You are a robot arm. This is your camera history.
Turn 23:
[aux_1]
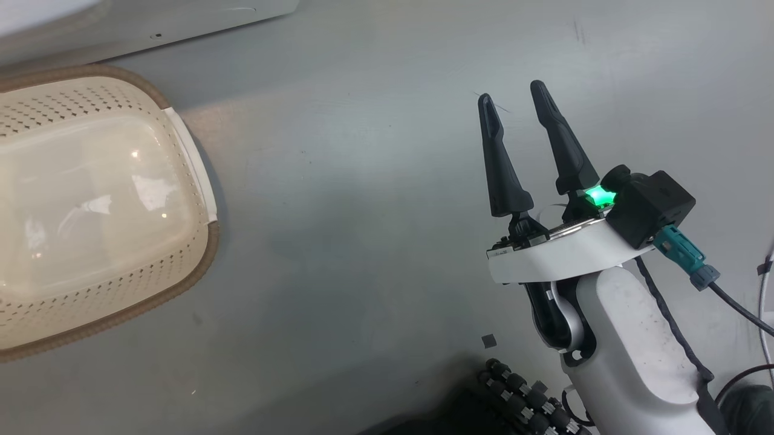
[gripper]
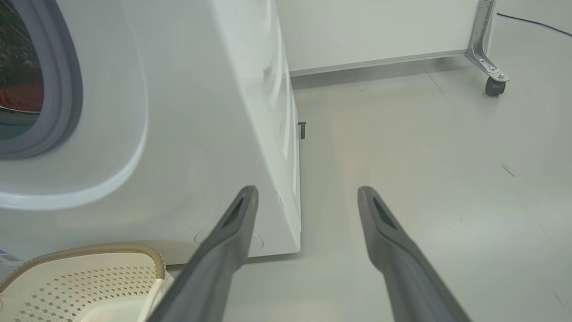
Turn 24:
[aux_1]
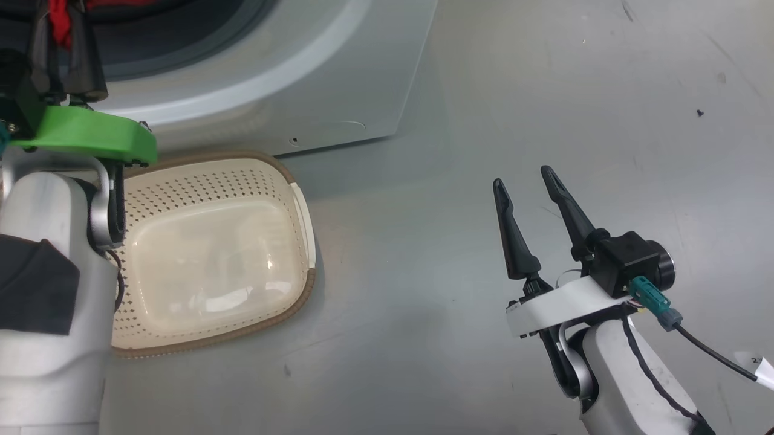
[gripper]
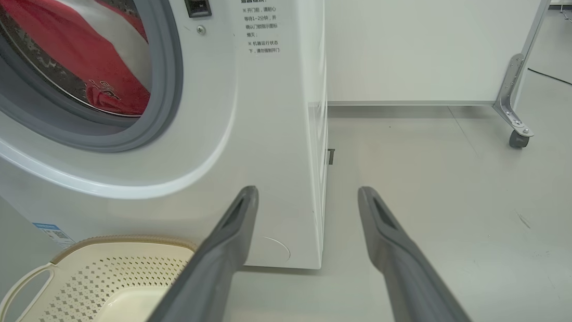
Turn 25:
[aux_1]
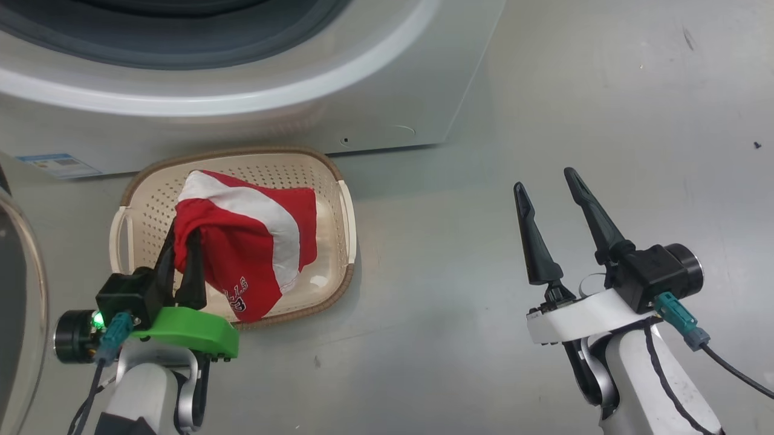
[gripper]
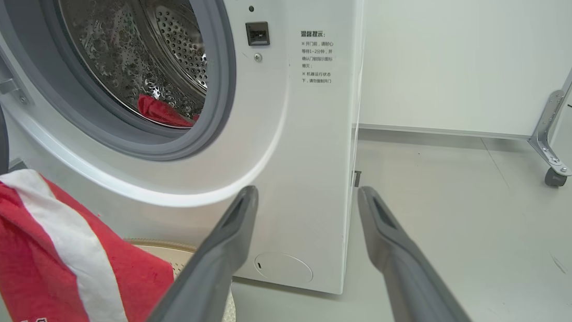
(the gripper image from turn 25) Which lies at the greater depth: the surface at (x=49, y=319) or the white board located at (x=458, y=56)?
The white board located at (x=458, y=56).
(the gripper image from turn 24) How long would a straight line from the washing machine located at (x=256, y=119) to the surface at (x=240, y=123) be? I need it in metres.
0.019 metres.
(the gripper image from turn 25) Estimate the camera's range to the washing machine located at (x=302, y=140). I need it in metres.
0.272 metres.
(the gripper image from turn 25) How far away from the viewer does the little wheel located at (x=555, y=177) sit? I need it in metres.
0.633 metres.
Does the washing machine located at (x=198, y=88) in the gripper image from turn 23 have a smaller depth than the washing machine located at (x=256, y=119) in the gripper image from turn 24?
Yes.
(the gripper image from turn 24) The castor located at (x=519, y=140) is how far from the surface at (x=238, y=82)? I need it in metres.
0.822 metres.
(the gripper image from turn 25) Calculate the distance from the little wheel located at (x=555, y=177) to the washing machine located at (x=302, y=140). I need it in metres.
0.797 metres.
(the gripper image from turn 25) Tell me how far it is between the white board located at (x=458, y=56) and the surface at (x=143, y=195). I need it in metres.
0.819 metres.
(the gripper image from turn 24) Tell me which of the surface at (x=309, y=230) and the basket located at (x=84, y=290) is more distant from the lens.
The basket located at (x=84, y=290).
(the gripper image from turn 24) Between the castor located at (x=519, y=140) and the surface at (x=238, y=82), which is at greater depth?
The castor located at (x=519, y=140).
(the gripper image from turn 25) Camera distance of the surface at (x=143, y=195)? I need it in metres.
0.416 metres.
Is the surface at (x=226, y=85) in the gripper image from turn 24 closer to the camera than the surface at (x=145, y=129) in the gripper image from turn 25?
Yes.
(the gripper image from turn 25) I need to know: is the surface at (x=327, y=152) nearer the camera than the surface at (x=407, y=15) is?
Yes.
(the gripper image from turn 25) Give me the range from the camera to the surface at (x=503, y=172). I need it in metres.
0.715 metres.
